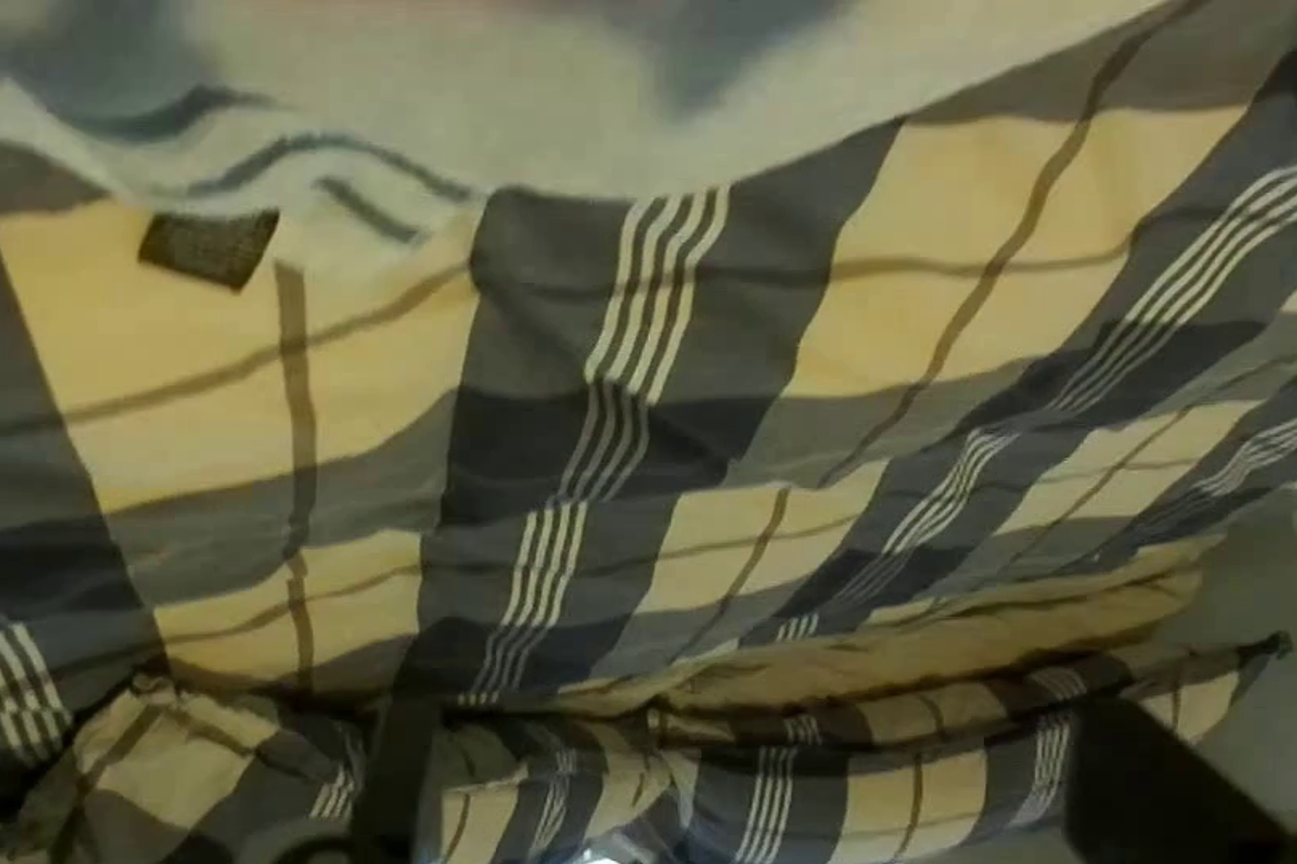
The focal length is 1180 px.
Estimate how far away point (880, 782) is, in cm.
116.0
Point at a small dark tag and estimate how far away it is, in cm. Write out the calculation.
Location: (211, 251)
Edges: (138, 251), (265, 251)
Span in pixels = 265 - 138 = 127 px
True span ≈ 3.4 cm
Depth = focal length × true span / span in pixels = 1180 × 3.4 / 127 = 31.6 cm
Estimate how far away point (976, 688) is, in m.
1.23
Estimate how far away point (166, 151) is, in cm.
25.1
